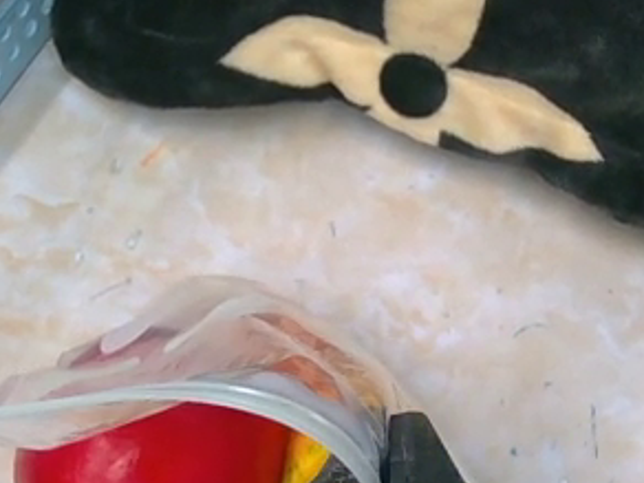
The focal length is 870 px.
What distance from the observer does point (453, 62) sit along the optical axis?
357 mm

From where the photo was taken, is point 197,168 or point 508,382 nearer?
point 508,382

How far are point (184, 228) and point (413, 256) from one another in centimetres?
10.7

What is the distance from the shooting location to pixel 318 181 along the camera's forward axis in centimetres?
41.9

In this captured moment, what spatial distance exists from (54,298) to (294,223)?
0.366ft

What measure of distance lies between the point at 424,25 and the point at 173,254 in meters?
0.15

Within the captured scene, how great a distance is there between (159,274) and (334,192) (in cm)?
8.9

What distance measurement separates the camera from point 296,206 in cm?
41.4

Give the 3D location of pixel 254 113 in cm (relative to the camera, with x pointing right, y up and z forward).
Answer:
(-3.2, 6.2, 43.2)

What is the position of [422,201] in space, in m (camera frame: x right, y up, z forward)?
(0.049, 0.019, 0.417)

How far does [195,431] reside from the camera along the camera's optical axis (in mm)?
260

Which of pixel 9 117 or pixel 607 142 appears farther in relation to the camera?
pixel 9 117

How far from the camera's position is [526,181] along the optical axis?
423 mm

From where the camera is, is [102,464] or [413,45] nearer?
[102,464]

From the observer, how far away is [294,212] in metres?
0.41

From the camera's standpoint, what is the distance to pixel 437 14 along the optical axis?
33.7 centimetres

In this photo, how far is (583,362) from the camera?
389mm

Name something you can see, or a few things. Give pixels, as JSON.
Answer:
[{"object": "zipper", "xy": [40, 413]}]
